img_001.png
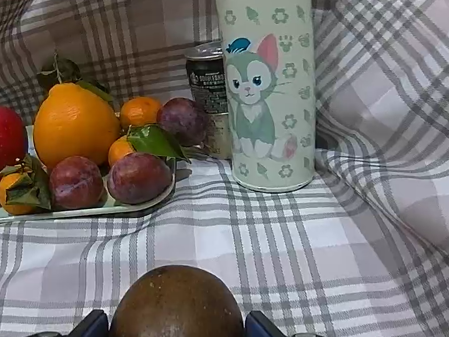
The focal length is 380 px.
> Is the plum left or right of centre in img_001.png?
Left
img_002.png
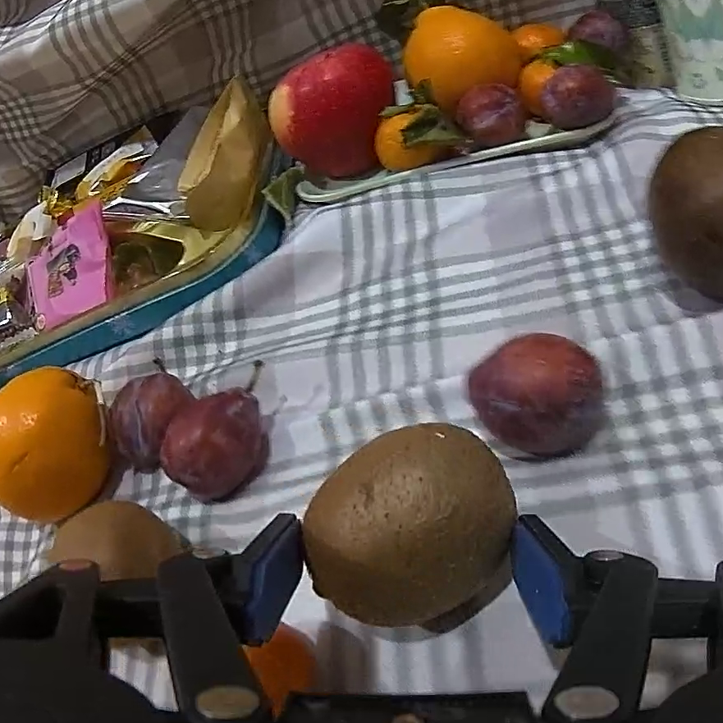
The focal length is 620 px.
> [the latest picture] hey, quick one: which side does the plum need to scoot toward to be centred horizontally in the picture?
Left
